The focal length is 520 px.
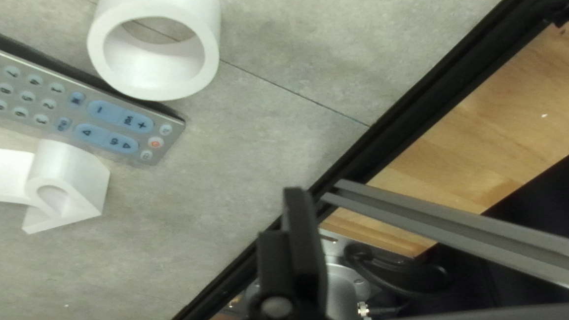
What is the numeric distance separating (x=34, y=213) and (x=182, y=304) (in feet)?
0.747

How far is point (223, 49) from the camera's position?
1.056ft

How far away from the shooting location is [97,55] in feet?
0.890

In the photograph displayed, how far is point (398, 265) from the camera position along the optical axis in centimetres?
49.4

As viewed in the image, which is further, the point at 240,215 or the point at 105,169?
the point at 240,215

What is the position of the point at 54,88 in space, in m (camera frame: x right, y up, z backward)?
(-0.133, 0.041, -0.306)

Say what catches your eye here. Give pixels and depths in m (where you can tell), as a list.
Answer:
- grey remote (39, 99): 0.310 m
- white ring (157, 30)
- white bracket (46, 185): 0.355 m

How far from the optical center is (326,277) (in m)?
0.117

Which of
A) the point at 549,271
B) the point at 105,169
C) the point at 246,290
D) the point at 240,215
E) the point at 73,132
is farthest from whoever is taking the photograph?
the point at 246,290

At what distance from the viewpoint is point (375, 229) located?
467mm

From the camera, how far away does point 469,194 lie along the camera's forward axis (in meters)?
0.442

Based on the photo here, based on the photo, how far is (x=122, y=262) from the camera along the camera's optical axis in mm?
493

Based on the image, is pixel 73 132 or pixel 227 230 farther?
pixel 227 230

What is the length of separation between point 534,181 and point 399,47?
0.186 meters

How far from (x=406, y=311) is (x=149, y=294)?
0.267 metres

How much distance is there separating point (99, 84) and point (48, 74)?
0.032 meters

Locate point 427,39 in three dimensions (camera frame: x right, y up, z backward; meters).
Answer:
(0.084, 0.071, -0.325)

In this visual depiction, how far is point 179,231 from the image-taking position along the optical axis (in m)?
0.459
